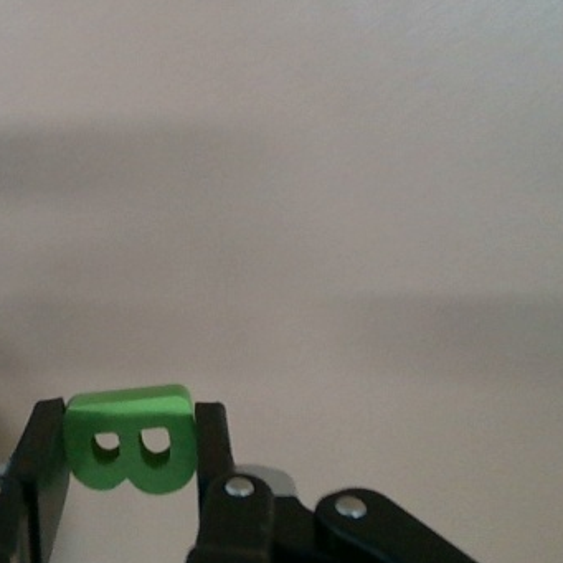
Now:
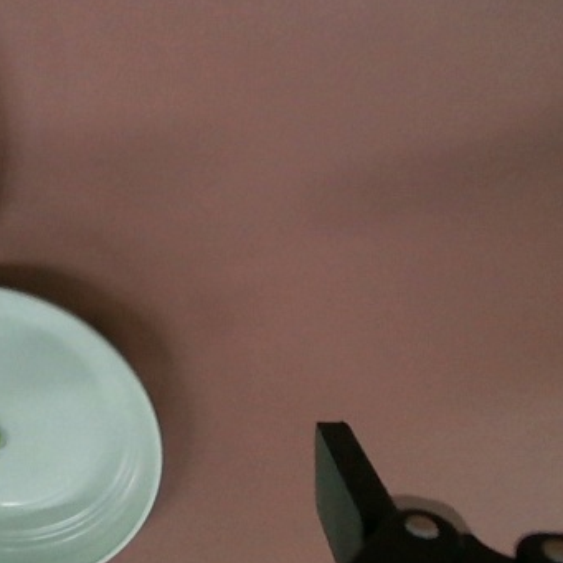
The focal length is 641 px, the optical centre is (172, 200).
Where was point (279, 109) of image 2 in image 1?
[240, 295]
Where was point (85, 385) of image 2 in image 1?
out of view
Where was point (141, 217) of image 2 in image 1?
[64, 358]
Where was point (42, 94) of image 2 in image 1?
out of view
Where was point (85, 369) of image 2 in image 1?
out of view
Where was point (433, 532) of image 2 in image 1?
on the gripper
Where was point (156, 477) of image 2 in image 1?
out of view
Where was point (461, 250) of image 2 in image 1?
hidden
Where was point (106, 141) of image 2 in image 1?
[49, 271]
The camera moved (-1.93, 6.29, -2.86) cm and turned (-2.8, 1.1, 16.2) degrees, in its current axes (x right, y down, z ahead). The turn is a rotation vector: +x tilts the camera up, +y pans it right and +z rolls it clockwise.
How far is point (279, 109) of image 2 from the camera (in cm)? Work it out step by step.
Same point in image 1: (240, 295)
Lens distortion: small
With the camera's turn undone = (240, 295) rotated by (2.8, -1.1, -16.2) degrees = (247, 243)
Disparity in y = 243 − 109 = 134 px
Pixels from centre = 243 − 200 = 43 px
Depth = (focal length × move down − pixels from centre × move ahead) ÷ disparity = (641 × 6.29 − 43 × (-2.86)) ÷ 134 = (4031.89 − (-122.98)) ÷ 134 = 4154.87 ÷ 134 = 31.0 cm
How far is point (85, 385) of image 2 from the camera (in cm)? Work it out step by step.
Same point in image 1: out of view, so can't triangulate
Estimated depth ≈ 35.4 cm
